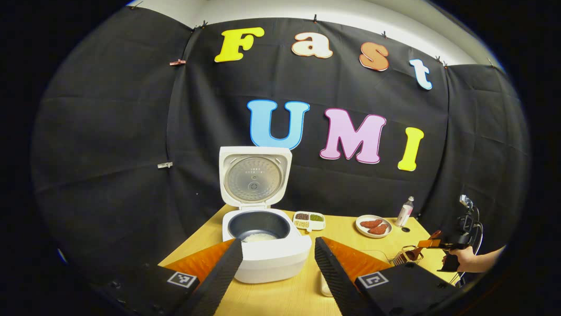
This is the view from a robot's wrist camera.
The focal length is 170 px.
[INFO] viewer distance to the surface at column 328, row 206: 0.95 m
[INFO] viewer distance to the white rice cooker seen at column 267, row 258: 0.32 m
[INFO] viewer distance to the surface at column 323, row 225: 0.74 m
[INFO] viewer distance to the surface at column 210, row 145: 0.92 m
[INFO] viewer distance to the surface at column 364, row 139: 0.86 m
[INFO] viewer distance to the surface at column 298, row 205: 0.97 m
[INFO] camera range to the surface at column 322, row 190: 0.94 m
